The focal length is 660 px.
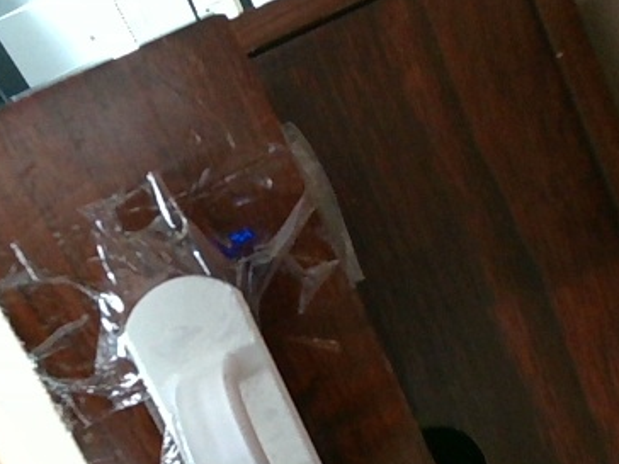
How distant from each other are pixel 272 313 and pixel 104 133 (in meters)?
0.059

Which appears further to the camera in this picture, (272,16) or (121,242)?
(272,16)

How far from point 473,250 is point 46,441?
6.85 inches

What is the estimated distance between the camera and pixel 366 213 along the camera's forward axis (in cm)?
24.2

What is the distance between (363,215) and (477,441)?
0.099m

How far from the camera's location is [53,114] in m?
0.161

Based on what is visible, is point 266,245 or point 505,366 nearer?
point 266,245

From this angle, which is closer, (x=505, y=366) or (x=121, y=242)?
(x=121, y=242)

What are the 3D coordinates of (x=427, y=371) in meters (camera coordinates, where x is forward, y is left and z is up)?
(0.246, -0.045, -0.053)

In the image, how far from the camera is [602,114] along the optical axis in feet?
0.805

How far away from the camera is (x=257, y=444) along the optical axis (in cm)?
13.5

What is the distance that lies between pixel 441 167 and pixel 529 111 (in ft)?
0.128

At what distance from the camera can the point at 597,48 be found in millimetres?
256

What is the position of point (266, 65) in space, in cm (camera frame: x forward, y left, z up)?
(23.5, 1.5, 5.7)

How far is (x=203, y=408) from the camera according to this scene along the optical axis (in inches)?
5.42

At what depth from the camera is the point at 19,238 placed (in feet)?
0.532

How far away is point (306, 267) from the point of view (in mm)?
168

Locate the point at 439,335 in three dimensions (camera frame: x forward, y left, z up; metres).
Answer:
(0.246, -0.049, -0.039)

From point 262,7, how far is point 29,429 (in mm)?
173

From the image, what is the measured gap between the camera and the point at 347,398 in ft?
0.561

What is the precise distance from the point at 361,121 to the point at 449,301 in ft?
0.243
